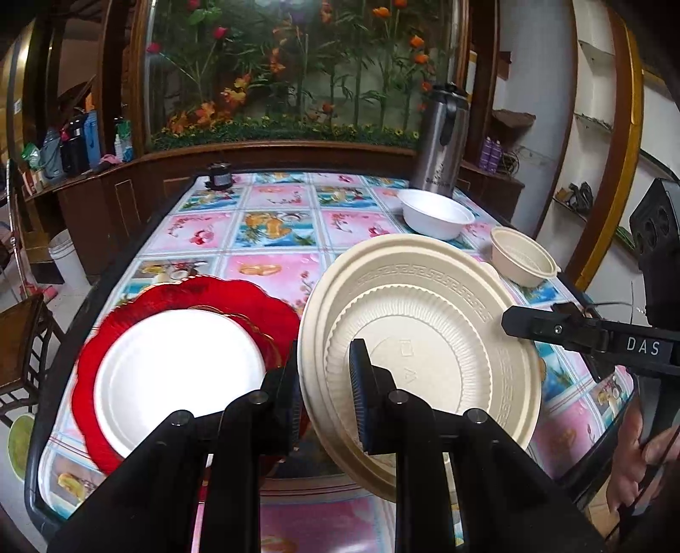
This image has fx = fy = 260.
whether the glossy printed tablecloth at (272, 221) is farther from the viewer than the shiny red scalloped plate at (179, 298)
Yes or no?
yes
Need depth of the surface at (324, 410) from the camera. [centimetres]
9.0 cm
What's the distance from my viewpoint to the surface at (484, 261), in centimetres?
40.0 cm
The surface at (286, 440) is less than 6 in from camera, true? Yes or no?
yes
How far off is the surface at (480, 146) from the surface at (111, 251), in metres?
2.349 m
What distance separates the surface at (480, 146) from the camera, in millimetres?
1286 mm
